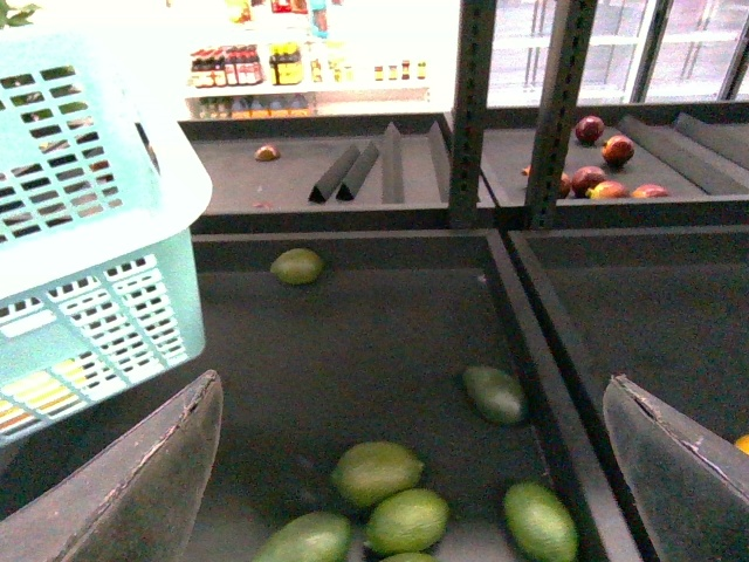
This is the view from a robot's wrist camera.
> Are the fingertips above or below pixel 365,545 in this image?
The fingertips appear above pixel 365,545 in the image.
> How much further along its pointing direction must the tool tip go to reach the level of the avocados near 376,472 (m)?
Still 0.253 metres.
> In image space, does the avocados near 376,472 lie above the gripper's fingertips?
No.
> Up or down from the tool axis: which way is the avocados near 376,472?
Move down.
